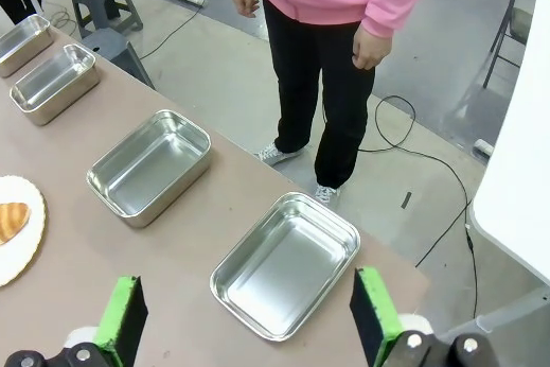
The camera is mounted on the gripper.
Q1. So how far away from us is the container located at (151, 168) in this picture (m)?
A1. The container located at (151, 168) sits about 0.628 meters away.

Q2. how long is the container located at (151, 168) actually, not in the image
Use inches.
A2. About 7.4 inches.

